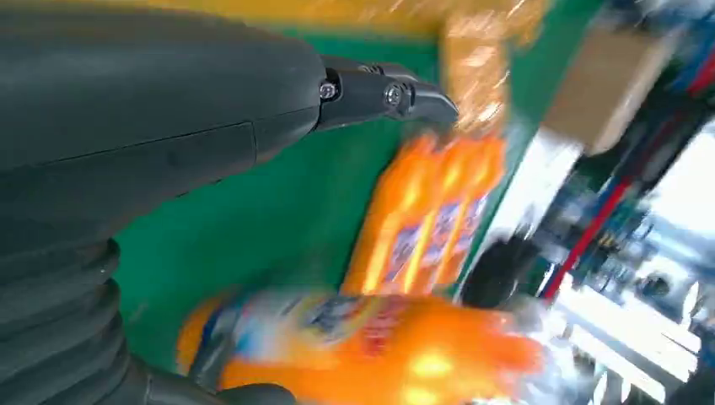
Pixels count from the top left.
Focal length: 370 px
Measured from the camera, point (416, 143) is 17.8 inches away.
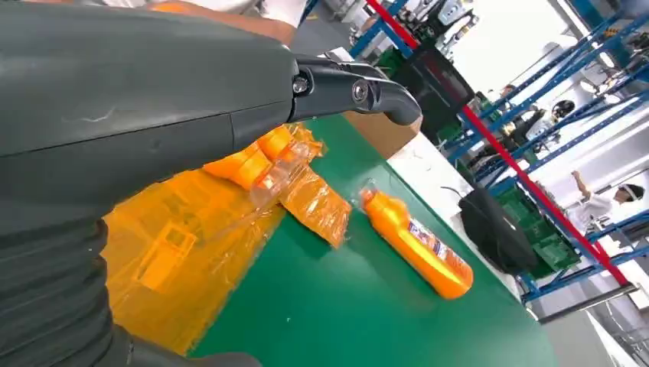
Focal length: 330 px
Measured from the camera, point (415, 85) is 88.1 inches away.
